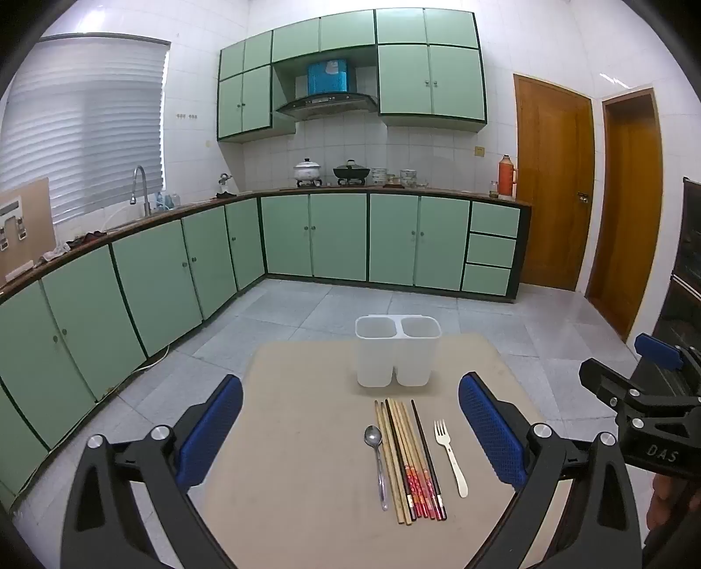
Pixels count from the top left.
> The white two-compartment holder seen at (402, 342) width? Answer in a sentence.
The white two-compartment holder seen at (402, 342) measures 13.9 cm across.
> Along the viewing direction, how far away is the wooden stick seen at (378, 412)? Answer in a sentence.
Relative to the camera, the wooden stick seen at (378, 412) sits at a depth of 44.1 cm.
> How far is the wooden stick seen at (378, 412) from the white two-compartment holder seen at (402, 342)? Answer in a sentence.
The wooden stick seen at (378, 412) and the white two-compartment holder seen at (402, 342) sit about 13.1 cm from each other.
